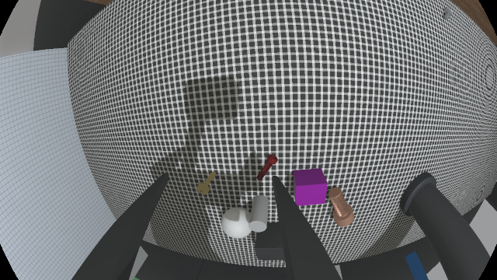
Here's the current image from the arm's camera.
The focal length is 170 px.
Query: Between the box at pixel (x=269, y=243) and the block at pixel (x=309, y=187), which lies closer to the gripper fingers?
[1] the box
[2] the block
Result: 2
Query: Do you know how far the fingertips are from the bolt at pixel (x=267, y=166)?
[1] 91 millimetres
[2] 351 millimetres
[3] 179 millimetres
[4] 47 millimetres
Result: 1
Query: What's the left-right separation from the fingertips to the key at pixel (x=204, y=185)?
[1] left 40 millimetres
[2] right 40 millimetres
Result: 1
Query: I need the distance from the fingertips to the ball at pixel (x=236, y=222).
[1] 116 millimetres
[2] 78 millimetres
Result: 1
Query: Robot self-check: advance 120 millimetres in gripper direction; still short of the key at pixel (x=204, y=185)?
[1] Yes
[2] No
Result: 2
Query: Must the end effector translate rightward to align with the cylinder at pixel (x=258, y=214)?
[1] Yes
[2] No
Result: 1
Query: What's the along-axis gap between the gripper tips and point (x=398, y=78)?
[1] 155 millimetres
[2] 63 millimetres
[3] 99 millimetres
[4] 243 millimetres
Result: 2
